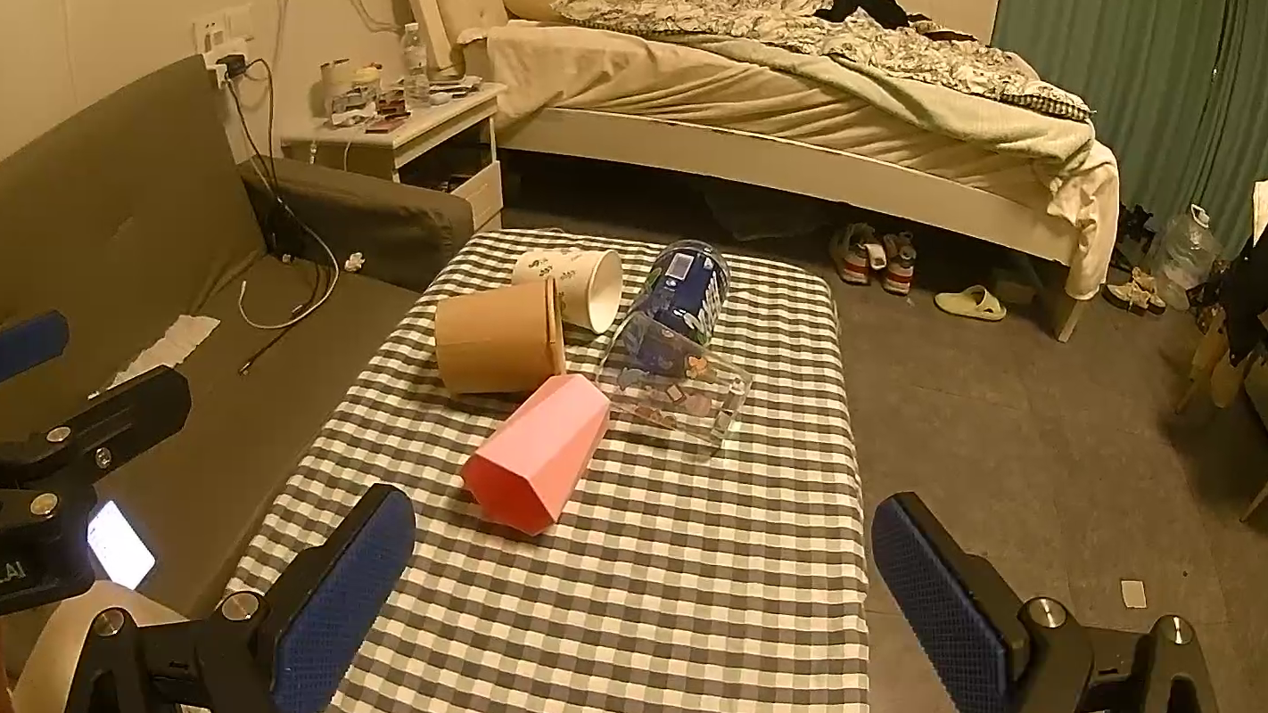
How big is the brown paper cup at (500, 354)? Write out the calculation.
Actual size ≈ 7.4 cm
Endpoints: (491, 290), (506, 392)
Size in the image = √((506 - 491)² + (392 - 290)²) = 103 px
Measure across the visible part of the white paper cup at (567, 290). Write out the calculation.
Actual size ≈ 5.9 cm
Endpoints: (567, 320), (568, 250)
Size in the image = √((568 - 567)² + (320 - 250)²) = 70 px
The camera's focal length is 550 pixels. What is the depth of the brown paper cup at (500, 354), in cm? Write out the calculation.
Depth = focal length × actual size / size in the image = 550 × 7.4 / 103 = 39.5 cm
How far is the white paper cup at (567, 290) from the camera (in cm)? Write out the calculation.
Depth = focal length × actual size / size in the image = 550 × 5.9 / 70 = 46.4 cm
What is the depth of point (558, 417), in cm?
33.4
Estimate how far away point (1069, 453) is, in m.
1.032
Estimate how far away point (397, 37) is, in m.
1.355
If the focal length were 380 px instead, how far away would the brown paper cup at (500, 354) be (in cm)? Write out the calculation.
Depth = focal length × actual size / size in the image = 380 × 7.4 / 103 = 27.3 cm
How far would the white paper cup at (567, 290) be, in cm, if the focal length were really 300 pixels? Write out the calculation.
Depth = focal length × actual size / size in the image = 300 × 5.9 / 70 = 25.3 cm
